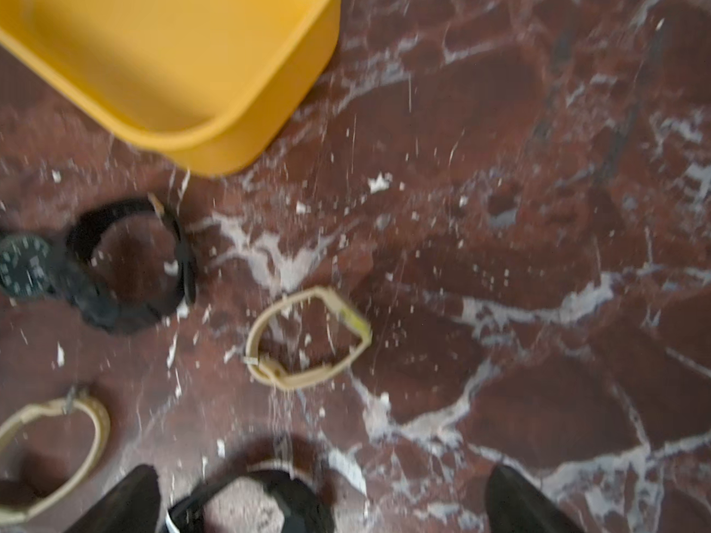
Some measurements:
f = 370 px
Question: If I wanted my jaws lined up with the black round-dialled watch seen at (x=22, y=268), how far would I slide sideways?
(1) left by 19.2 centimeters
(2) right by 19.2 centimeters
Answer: (1) left by 19.2 centimeters

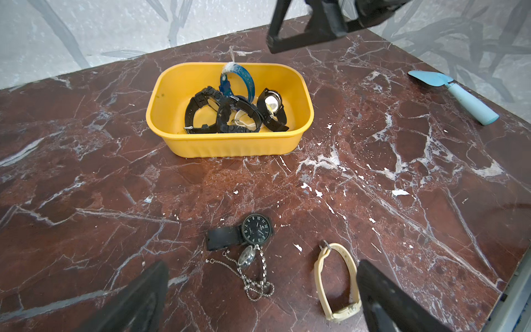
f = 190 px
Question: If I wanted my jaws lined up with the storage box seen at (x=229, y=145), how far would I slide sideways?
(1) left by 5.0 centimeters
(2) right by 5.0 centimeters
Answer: (1) left by 5.0 centimeters

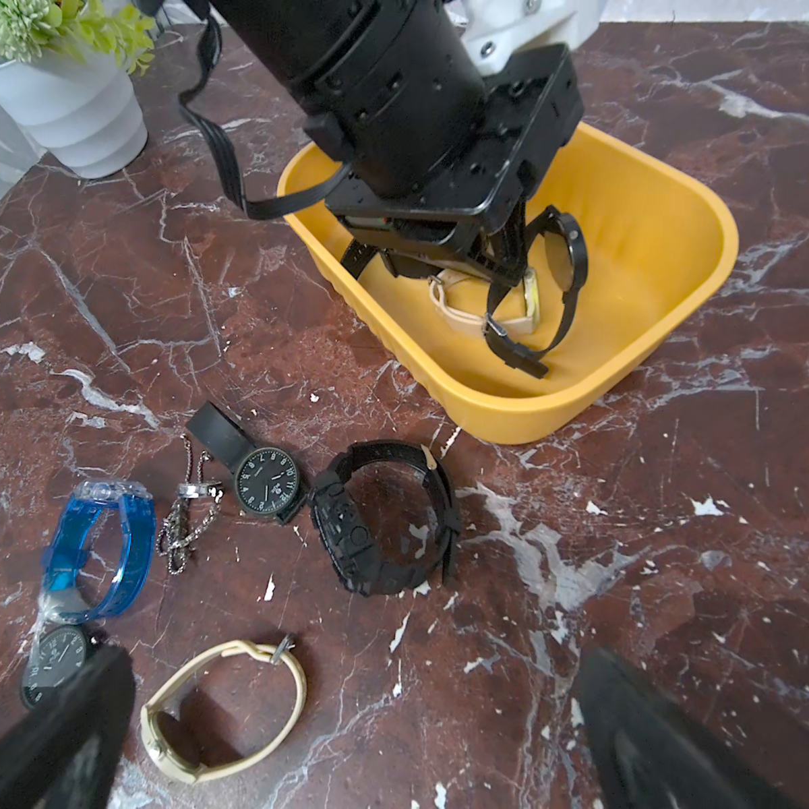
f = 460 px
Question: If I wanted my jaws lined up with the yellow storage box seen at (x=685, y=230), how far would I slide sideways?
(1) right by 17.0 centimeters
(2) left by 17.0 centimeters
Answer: (1) right by 17.0 centimeters

